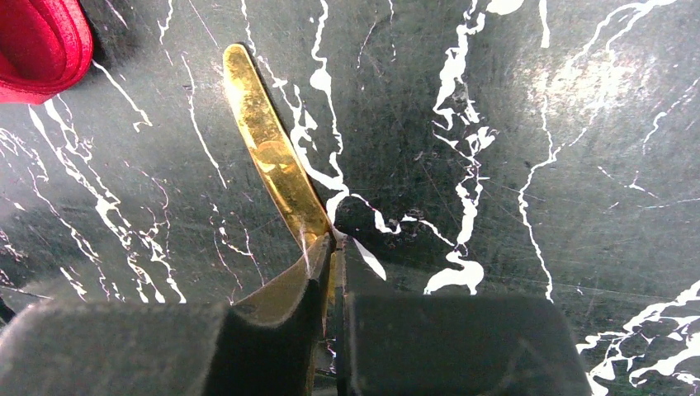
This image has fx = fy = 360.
> Is the surface at (252, 17) nearer to the camera than the gold utensil at pixel (268, 148), or the other way round?
the surface at (252, 17)
> What distance is the surface at (212, 41) from the camera at?
around 4.6 in
> The surface at (546, 305) and the surface at (185, 30): which of them is farther from the lens?
the surface at (185, 30)
> Depth-wise, how much farther is the surface at (562, 233) than the surface at (682, 90)?
around 1.2 in
> How far is the surface at (111, 294) from where the picture was taken?
around 9.6 in
> Give the 3D distance separating the surface at (546, 305) and the gold utensil at pixel (268, 148).
around 4.5 in
